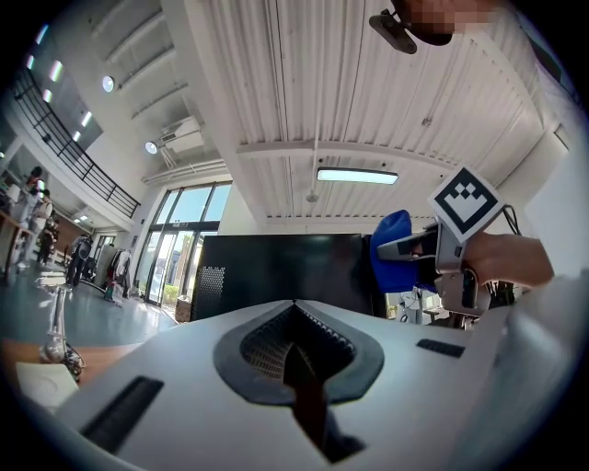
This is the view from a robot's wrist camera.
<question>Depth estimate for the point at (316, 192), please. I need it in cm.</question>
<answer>The z-distance from the camera to the point at (316, 192) is 264.3 centimeters.</answer>
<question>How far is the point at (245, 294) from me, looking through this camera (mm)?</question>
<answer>The camera is separated from the point at (245, 294) by 238 millimeters.</answer>
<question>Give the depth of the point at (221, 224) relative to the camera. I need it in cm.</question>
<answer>The distance from the camera to the point at (221, 224) is 353.1 centimeters.</answer>
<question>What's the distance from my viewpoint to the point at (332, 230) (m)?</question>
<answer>The depth of the point at (332, 230) is 3.508 meters.</answer>
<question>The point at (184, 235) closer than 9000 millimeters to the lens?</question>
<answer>yes</answer>
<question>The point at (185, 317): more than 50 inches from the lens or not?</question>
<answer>yes</answer>
